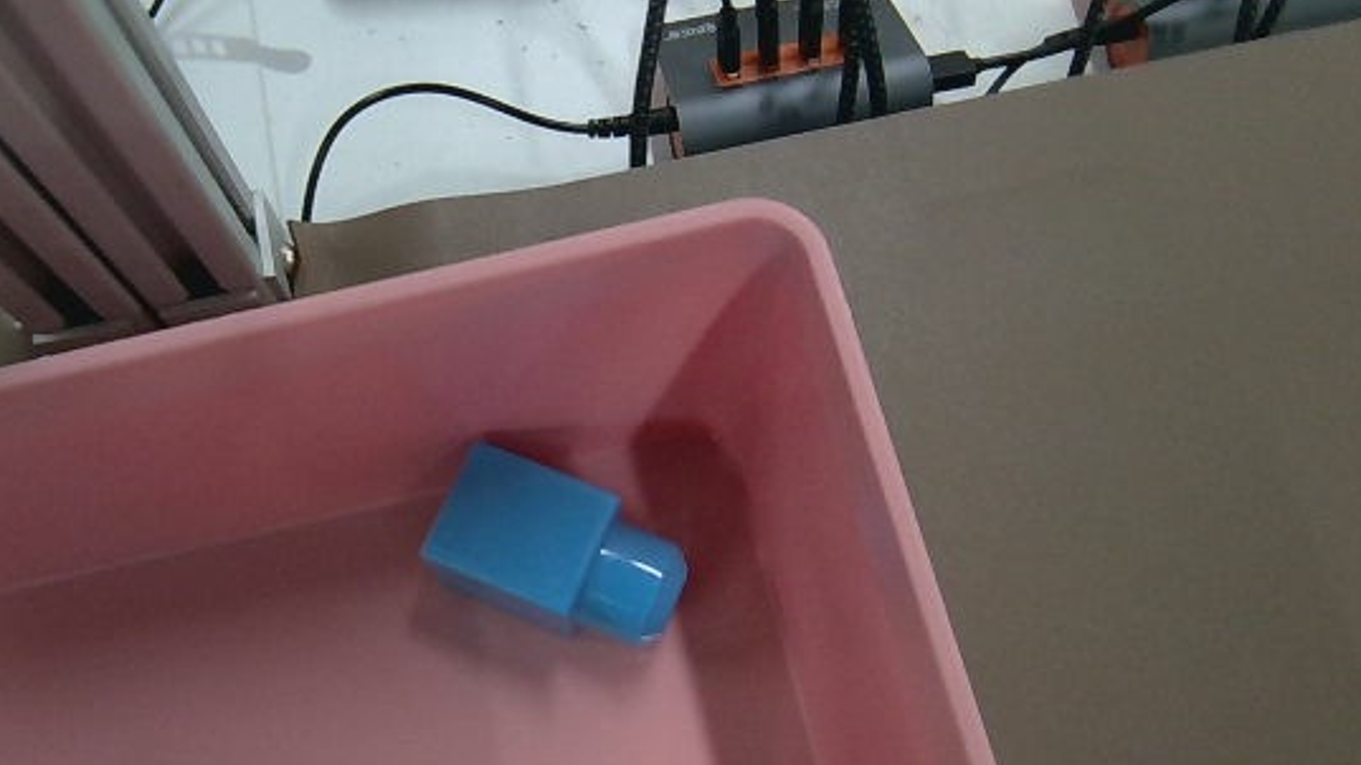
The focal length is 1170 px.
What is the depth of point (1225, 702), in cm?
28.4
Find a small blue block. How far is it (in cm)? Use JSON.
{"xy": [528, 535], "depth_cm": 27.0}
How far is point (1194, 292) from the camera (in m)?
0.317
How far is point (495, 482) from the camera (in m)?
0.275
